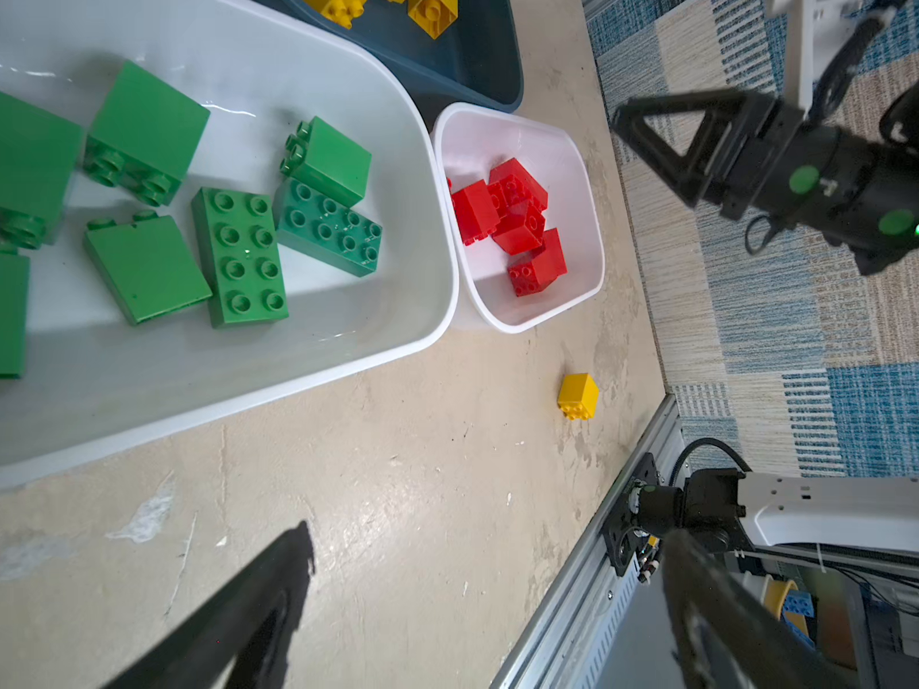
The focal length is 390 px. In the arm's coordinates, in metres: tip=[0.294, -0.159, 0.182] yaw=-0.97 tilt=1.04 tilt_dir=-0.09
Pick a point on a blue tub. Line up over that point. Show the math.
Blue tub: pixel (464, 65)
Where the gripper would land: (246, 497)
Offset right in the picture ≈ 0.135 m
Offset up in the picture ≈ 0.366 m
Picture right, in the arm's axes = (cos(yaw), sin(yaw)) = (cos(-0.97), sin(-0.97)) = (0.565, -0.825)
Picture up, in the arm's axes = (-sin(yaw), cos(yaw)) = (0.825, 0.565)
Move = offset right · picture right + offset up · picture up = 0.135 · (0.565, -0.825) + 0.366 · (0.825, 0.565) = (0.378, 0.095) m
Target = tip + move = (0.294, -0.159) + (0.378, 0.095) = (0.672, -0.064) m
Length of the move = √(0.378² + 0.095²) = 0.390 m
Lined up already (within 0.02 m)? 0.390 ≥ 0.02, so no
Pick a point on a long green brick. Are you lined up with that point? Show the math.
Long green brick: pixel (235, 225)
Where the gripper would land: (246, 497)
Offset right in the picture ≈ -0.032 m
Offset up in the picture ≈ 0.127 m
Picture right, in the arm's axes = (cos(yaw), sin(yaw)) = (cos(-0.97), sin(-0.97)) = (0.565, -0.825)
Picture up, in the arm's axes = (-sin(yaw), cos(yaw)) = (0.825, 0.565)
Move = offset right · picture right + offset up · picture up = -0.032 · (0.565, -0.825) + 0.127 · (0.825, 0.565) = (0.087, 0.098) m
Target = tip + move = (0.294, -0.159) + (0.087, 0.098) = (0.381, -0.061) m
Length of the move = √(0.087² + 0.098²) = 0.131 m
Lined up (within 0.02 m)? 0.131 ≥ 0.02, so no
